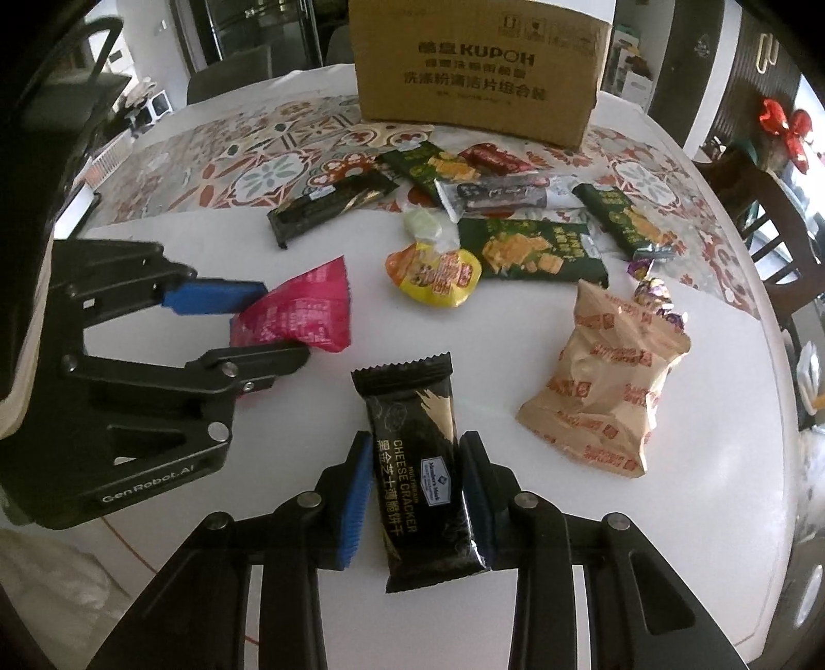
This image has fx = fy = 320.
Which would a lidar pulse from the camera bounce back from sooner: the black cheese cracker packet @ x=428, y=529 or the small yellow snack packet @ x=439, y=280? The black cheese cracker packet.
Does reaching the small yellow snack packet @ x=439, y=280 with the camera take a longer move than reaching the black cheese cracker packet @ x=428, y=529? Yes.
